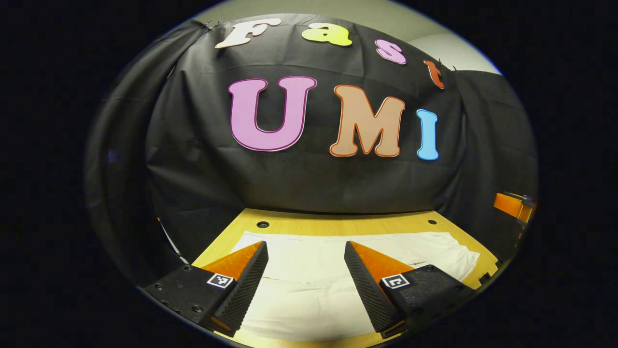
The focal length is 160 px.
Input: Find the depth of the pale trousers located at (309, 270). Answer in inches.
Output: 13.8 inches
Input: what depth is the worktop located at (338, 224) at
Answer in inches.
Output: 23.7 inches
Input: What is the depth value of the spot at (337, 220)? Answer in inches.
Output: 25.4 inches
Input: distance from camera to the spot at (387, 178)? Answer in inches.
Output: 22.8 inches
